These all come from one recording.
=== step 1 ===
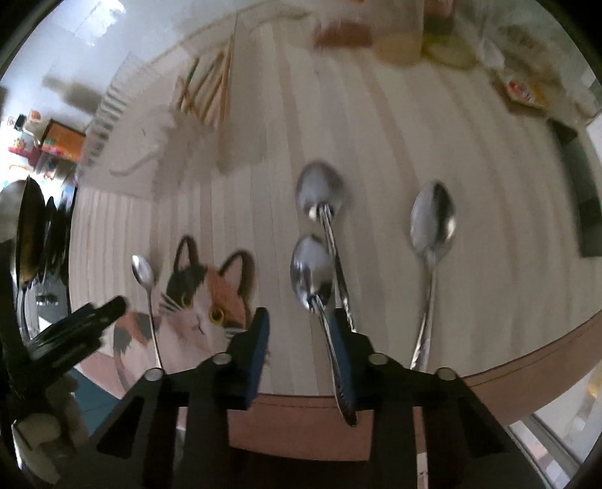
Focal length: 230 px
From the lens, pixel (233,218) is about 19.0cm away.
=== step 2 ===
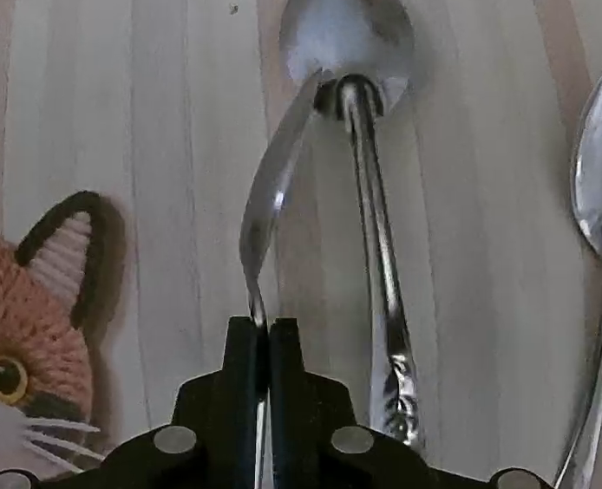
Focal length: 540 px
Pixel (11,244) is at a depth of 13.8cm.
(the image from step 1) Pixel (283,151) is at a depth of 18.2cm.
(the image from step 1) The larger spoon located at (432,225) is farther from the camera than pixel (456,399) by 8.6cm.
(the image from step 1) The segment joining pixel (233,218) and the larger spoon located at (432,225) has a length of 15.5cm.
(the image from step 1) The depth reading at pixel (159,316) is 20.9cm.
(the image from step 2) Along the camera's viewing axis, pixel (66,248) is 13.8cm out.
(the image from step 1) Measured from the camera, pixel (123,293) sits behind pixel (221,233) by 4.0cm.
